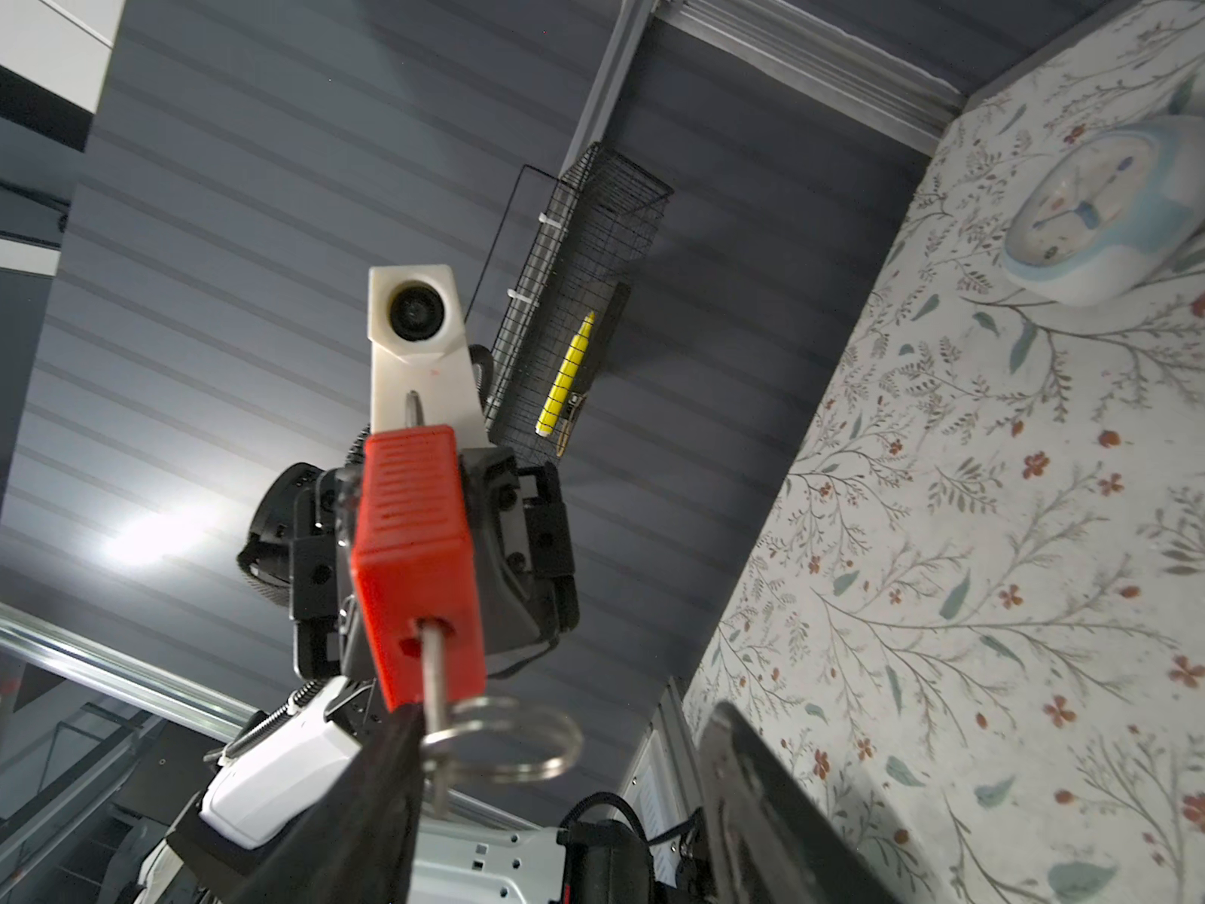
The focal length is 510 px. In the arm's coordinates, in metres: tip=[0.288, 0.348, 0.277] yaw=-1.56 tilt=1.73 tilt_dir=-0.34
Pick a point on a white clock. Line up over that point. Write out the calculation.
White clock: at (1131, 193)
Going straight down, the gripper lands: right of the image
Gap right in the image ≈ 0.285 m, after correcting for the viewing angle (in raw pixels, the point is left of the landing spot)
Gap up in the image ≈ 0.197 m
Image right, in the arm's axes = (cos(yaw), sin(yaw)) = (cos(-1.56), sin(-1.56)) = (0.011, -1.000)
Image up, in the arm's axes = (-sin(yaw), cos(yaw)) = (1.000, 0.011)
Move = gap right · image right + gap up · image up = 0.285 · (0.011, -1.000) + 0.197 · (1.000, 0.011) = (0.200, -0.283) m
New position = tip + move = (0.288, 0.348) + (0.200, -0.283) = (0.488, 0.065) m
Length of the move = √(0.200² + (-0.283)²) = 0.347 m
Lined up to begin with (within 0.02 m)? 0.347 ≥ 0.02, so no
